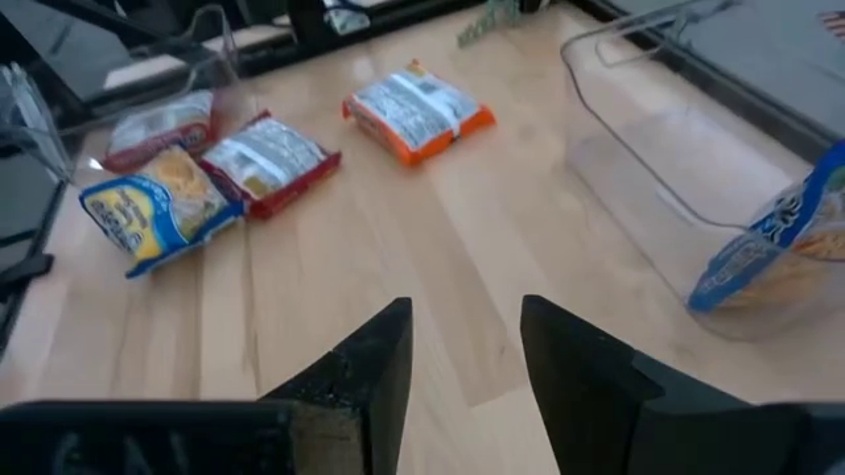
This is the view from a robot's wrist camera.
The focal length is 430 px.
Question: Am I, at my fingertips, closer than 0.88 metres to the blue-yellow Maruchan packet at (x=160, y=209)? Answer yes or no.
Answer: Yes.

